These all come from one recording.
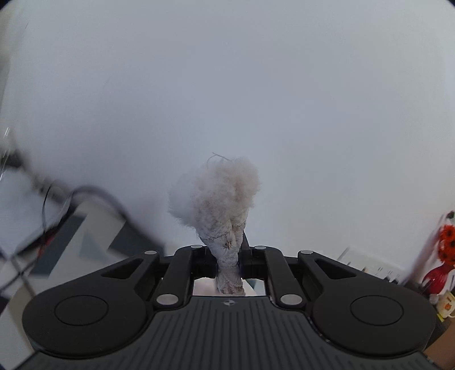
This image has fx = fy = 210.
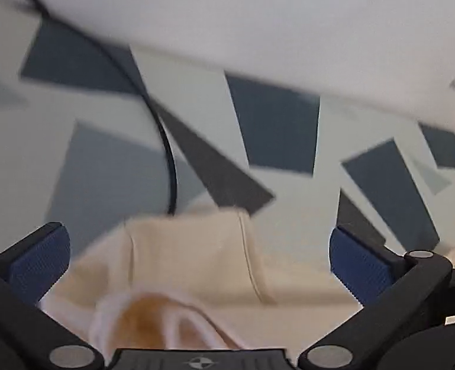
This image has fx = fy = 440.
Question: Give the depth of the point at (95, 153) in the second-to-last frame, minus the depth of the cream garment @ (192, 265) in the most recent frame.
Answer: 2.3 inches

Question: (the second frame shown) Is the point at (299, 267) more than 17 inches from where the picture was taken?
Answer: no

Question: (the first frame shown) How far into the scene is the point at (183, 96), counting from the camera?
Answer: around 11.4 inches

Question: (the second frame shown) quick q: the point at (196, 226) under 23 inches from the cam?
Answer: yes

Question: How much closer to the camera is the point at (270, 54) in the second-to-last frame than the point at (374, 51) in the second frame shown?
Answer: 6.2 inches

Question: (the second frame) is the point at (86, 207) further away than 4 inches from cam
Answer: yes

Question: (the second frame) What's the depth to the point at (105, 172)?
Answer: around 11.4 inches

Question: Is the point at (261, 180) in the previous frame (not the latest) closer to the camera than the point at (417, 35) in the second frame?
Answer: yes

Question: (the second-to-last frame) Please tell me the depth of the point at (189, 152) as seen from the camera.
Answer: around 12.6 inches

